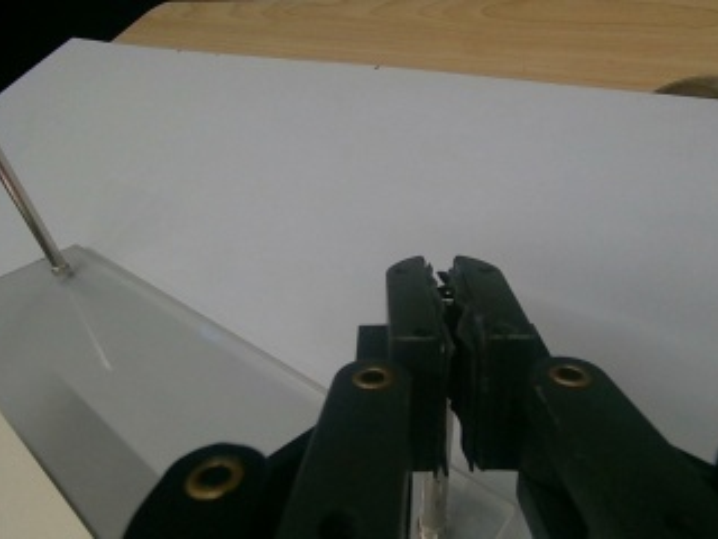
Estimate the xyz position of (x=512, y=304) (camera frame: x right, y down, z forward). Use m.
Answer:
(0.027, 0.006, 0.082)

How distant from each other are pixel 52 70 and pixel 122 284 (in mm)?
333

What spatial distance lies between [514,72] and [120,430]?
0.24m

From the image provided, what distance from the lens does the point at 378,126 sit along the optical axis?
0.23 meters

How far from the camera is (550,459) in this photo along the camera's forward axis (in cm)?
6.0

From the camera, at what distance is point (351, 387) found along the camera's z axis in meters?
0.07

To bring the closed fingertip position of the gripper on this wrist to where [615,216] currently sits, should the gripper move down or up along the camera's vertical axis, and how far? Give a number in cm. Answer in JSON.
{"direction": "up", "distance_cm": 2.4}

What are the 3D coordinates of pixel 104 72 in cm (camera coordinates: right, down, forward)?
(-20.6, -16.0, 41.1)

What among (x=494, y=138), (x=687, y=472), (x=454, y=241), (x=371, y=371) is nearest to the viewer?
(x=687, y=472)

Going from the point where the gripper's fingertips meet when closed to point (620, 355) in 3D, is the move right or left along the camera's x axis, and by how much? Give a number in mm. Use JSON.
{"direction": "right", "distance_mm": 56}

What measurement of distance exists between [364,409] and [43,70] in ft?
1.76

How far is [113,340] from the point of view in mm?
215

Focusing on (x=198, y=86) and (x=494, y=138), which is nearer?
(x=494, y=138)

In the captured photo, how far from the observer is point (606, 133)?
7.09 inches

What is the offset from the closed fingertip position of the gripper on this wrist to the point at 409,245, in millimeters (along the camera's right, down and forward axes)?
(2, -15, 73)

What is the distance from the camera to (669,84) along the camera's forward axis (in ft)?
0.68

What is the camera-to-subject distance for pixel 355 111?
0.820 feet

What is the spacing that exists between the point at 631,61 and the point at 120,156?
11.63 inches

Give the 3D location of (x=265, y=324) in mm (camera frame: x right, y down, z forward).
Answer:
(-35, 21, 188)

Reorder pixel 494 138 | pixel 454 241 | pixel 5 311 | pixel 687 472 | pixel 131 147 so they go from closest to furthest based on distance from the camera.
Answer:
pixel 687 472, pixel 454 241, pixel 494 138, pixel 5 311, pixel 131 147

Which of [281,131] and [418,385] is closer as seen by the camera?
[418,385]

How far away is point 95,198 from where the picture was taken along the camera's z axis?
0.965 ft

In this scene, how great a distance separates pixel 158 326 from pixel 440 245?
0.400ft

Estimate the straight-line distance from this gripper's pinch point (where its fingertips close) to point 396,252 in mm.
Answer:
74

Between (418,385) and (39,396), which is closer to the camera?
(418,385)

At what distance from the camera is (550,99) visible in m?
0.20

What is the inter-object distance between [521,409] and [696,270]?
0.10 meters
